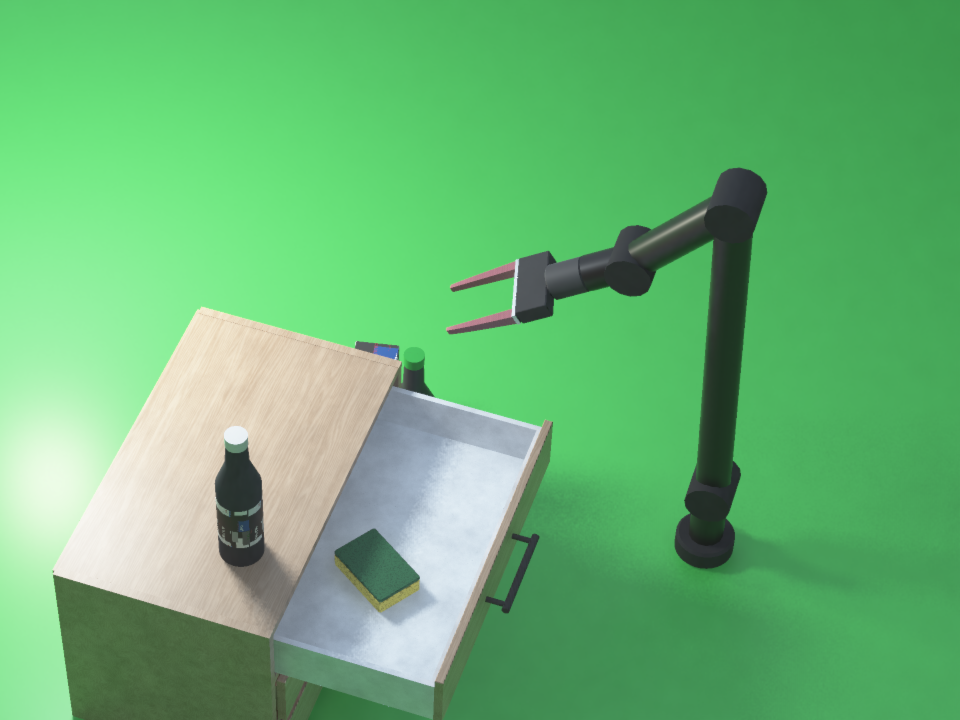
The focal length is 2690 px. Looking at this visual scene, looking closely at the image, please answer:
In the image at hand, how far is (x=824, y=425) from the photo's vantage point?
4.132 m

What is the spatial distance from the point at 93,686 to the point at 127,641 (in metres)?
0.145

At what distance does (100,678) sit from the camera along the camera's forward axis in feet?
11.926

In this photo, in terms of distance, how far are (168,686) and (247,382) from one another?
0.435 metres

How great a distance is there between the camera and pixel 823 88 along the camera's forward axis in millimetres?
4643

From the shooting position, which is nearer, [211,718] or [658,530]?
[211,718]

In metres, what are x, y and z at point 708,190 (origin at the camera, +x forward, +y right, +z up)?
(4.466, 0.380, 0.282)

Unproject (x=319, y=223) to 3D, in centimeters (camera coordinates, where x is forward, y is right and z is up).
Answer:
(438.4, -26.2, 22.3)

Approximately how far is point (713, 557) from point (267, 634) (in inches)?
30.70

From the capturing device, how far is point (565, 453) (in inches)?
160.50

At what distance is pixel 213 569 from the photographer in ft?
11.493

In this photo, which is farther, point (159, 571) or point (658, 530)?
point (658, 530)

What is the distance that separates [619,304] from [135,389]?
77.9cm

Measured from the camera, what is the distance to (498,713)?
12.328 feet

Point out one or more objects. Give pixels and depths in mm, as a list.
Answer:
- sponge (377,570): 3600 mm

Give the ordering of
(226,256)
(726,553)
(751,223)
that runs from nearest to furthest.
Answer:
(751,223), (726,553), (226,256)

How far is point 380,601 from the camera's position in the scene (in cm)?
356.9

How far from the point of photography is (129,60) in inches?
182.29
